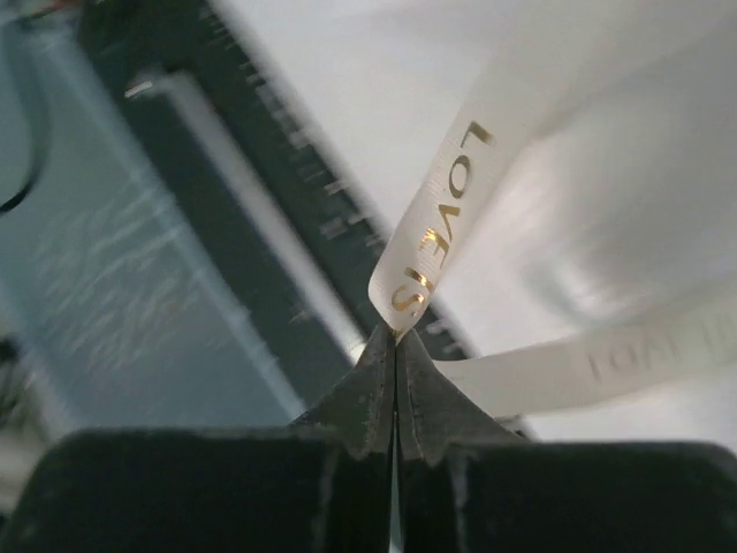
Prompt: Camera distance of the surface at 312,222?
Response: ~25.0 centimeters.

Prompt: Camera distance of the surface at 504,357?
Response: ~20.6 centimeters.

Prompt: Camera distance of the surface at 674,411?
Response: ~17.0 centimeters.

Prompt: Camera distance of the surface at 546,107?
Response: ~16.8 centimeters.

